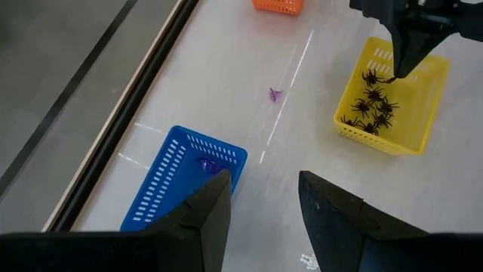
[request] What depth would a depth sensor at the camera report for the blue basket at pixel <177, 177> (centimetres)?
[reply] About 36.5 centimeters.
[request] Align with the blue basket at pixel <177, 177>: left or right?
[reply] Left.
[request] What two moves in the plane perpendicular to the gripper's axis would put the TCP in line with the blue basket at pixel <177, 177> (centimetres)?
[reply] Left 11.0 centimeters and down 12.5 centimeters.
